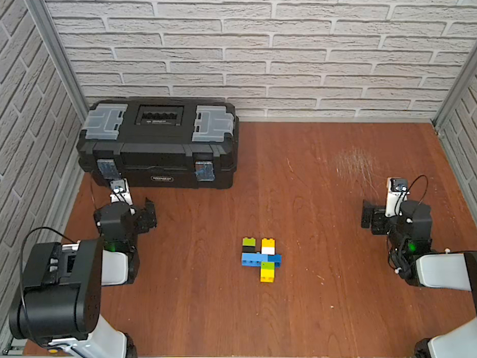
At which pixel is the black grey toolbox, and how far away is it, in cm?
(123, 143), 92.1 cm
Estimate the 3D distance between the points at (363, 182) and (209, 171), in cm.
45.3
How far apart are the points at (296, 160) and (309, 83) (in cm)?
25.1
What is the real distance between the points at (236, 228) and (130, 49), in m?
0.595
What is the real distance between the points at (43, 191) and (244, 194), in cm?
55.8
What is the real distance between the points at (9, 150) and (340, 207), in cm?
84.1
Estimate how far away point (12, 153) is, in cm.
87.0
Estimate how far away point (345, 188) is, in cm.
106.7
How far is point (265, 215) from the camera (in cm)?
100.9
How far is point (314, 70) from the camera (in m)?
1.128
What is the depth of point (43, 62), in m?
1.008
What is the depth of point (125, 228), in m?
0.724
